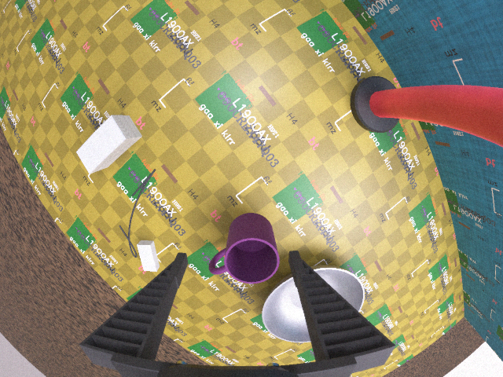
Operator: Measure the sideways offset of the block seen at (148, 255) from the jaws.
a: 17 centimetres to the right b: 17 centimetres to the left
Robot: b: 17 centimetres to the left
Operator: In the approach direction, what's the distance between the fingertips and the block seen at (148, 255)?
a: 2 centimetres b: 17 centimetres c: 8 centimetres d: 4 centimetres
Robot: b: 17 centimetres
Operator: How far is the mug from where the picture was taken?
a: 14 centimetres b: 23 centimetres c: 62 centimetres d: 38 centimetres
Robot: d: 38 centimetres
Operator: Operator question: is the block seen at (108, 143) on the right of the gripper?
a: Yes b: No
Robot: b: No
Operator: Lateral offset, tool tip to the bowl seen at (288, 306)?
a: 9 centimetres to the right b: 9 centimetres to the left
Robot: a: 9 centimetres to the right
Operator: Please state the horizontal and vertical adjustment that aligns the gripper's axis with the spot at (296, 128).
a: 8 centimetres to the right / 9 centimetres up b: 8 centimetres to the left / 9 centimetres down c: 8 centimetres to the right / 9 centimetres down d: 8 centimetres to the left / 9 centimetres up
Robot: a: 8 centimetres to the right / 9 centimetres up
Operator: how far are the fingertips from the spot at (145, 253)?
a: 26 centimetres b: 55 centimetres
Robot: a: 26 centimetres
